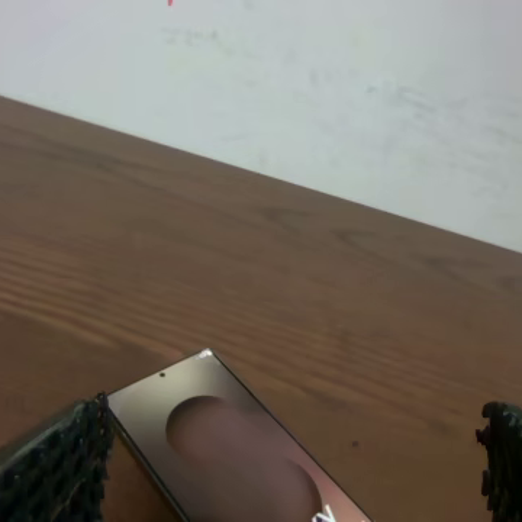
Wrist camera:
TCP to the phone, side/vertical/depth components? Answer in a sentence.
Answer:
That's 4.0 centimetres to the left, 13.8 centimetres down and 10.5 centimetres forward.
